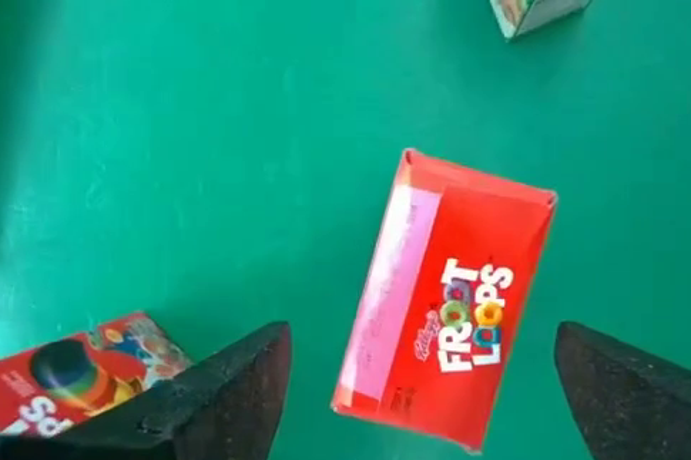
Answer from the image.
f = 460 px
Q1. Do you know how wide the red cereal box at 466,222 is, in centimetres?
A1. Around 4.2 centimetres across.

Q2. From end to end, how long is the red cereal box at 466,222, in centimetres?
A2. Around 7.0 centimetres, longest side.

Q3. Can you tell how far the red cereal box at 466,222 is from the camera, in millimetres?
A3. 119 millimetres from the camera.

